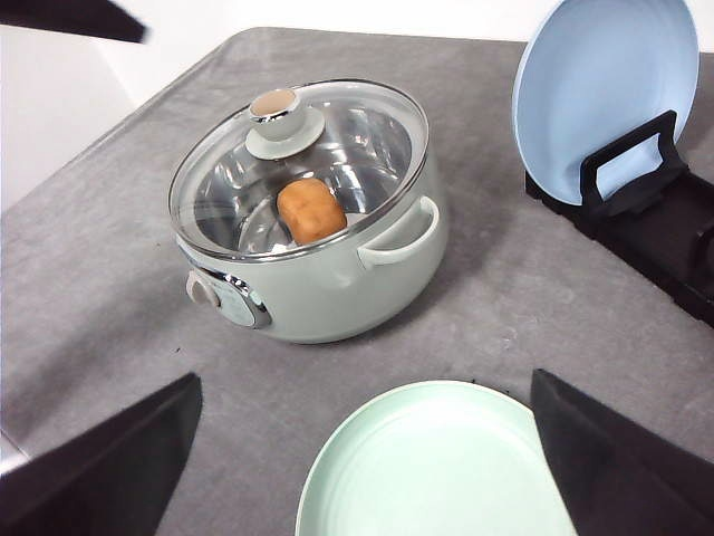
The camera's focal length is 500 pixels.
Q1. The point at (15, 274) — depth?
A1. It's roughly 67 centimetres from the lens.

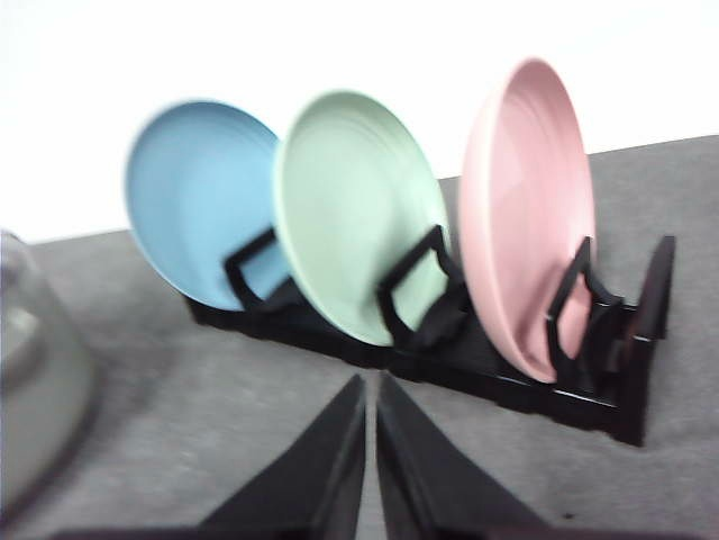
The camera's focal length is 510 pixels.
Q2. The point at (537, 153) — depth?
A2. It's roughly 37 centimetres from the lens.

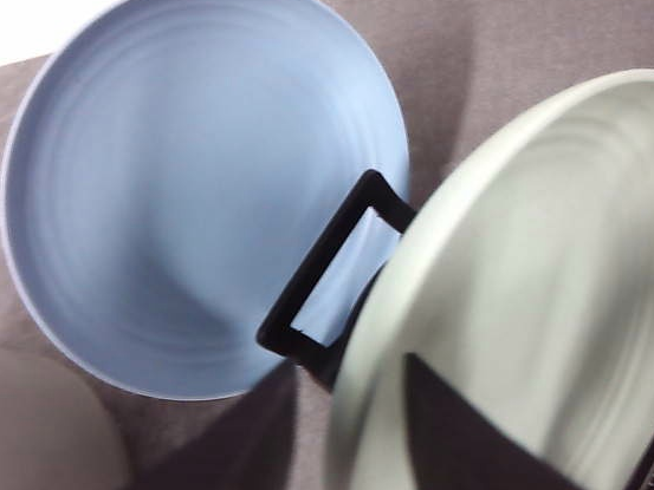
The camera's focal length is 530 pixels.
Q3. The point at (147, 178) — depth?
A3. It's roughly 25 centimetres from the lens.

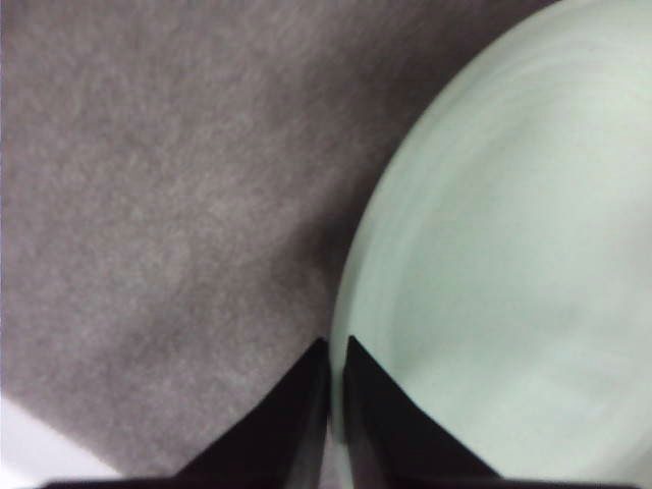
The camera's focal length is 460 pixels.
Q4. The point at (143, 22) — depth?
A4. It's roughly 13 centimetres from the lens.

